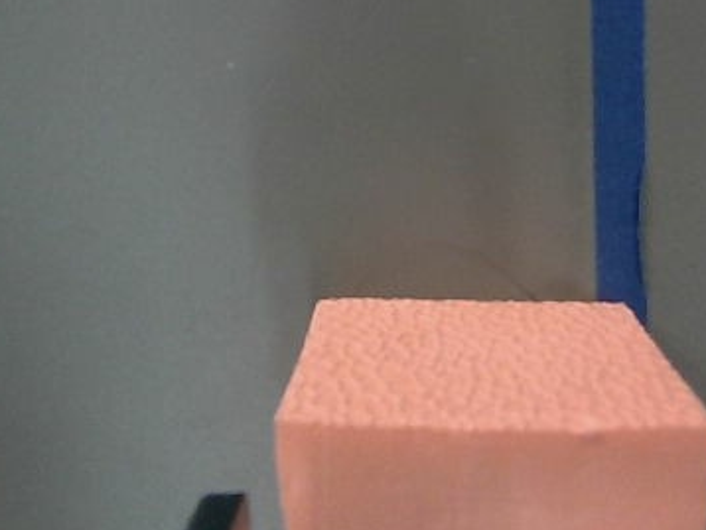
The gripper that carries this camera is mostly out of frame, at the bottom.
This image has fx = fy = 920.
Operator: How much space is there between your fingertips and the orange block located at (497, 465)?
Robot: The orange block located at (497, 465) sits 0.047 metres from the gripper's fingertips.
